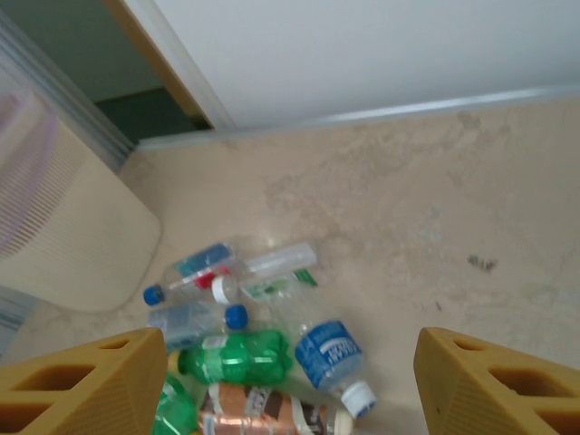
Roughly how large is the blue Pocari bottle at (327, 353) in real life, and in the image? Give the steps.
Actual span ≈ 16.7 cm
Edge pixels: (285, 288), (366, 412)
Span in the image = √((366 − 285)² + (412 − 288)²) = 148 px
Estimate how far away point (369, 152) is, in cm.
59.2
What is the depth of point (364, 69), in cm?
66.0
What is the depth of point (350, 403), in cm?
35.1
